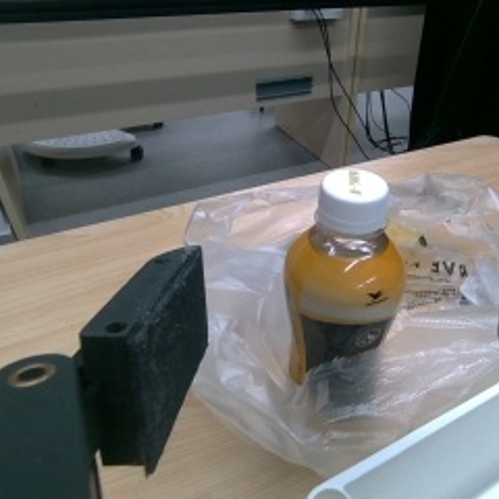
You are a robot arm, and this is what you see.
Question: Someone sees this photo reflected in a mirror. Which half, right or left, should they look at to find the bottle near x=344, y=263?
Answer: left

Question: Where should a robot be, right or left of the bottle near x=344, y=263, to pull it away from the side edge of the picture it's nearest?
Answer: left

